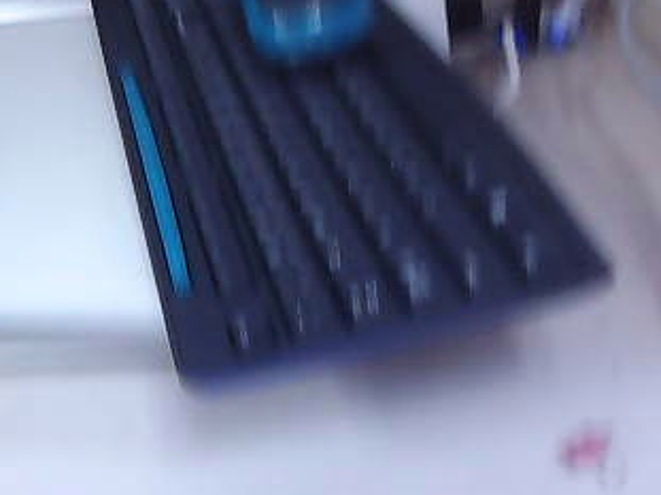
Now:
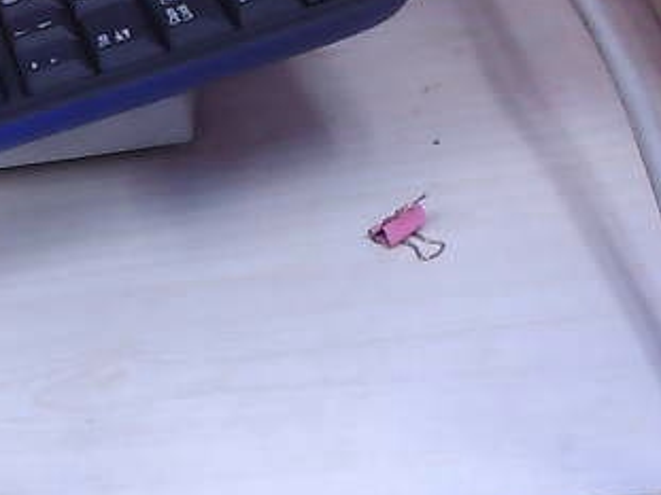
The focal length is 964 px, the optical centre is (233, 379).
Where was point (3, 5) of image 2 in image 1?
[267, 253]
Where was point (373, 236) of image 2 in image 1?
[560, 455]
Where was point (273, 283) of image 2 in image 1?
[471, 491]
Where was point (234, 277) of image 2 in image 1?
[436, 481]
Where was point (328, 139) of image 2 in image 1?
[515, 355]
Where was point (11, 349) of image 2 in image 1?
out of view
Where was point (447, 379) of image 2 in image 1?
out of view
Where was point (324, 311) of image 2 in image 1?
out of view
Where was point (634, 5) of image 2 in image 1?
out of view
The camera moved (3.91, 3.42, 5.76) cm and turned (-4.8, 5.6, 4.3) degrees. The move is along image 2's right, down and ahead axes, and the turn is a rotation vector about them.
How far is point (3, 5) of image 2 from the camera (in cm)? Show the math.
In image 1: (267, 253)
Lens distortion: small
Corrected for the turn = (267, 253) rotated by (4.8, -5.6, -4.3) degrees = (160, 171)
Disparity in y = 171 − 5 = 166 px
Pixels from centre = 171 − 379 = -208 px
Depth = (focal length × move down − pixels from centre × move ahead) / disparity = (964 × 3.42 − (-208) × 5.76) / 166 = (3296.88 − (-1198.08)) / 166 = 4494.96 / 166 = 27.1 cm
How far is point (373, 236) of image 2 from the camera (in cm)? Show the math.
In image 1: (560, 455)
Lens distortion: small
Corrected for the turn = (560, 455) rotated by (4.8, -5.6, -4.3) degrees = (459, 353)
Disparity in y = 353 − 236 = 117 px
Pixels from centre = 353 − 379 = -26 px
Depth = (focal length × move down − pixels from centre × move ahead) / disparity = (964 × 3.42 − (-26) × 5.76) / 117 = (3296.88 − (-149.76)) / 117 = 3446.64 / 117 = 29.5 cm
